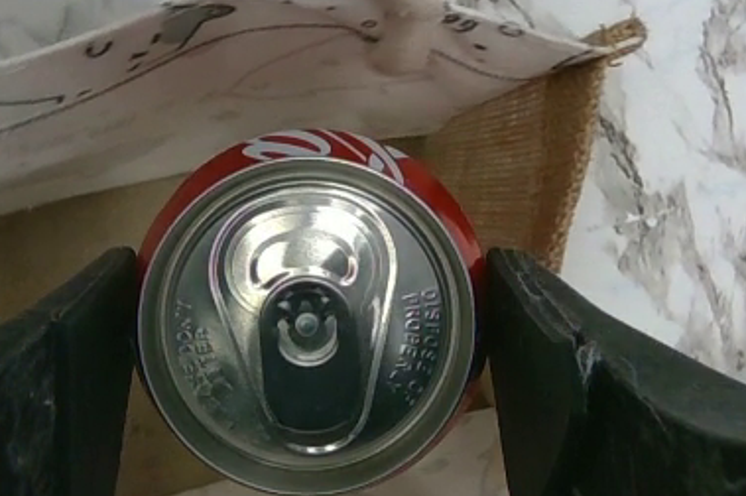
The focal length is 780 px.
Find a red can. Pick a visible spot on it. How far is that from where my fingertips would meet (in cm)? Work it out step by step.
Where the fingertips would meet: at (316, 262), depth ≈ 14.9 cm
Red can: at (306, 335), depth ≈ 12.2 cm
Ahead = object depth - fingertip depth = 12.2 - 14.9 = -2.7 cm
Right of the fingertips ≈ 0.0 cm
Down from the fingertips ≈ 0.8 cm
Straight-line distance = √(ahead² + right² + down²) = √((-2.7)² + 0.0² + 0.8²) = 2.8 cm
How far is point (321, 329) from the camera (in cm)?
12.3
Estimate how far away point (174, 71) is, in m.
0.177
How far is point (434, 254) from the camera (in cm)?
12.5
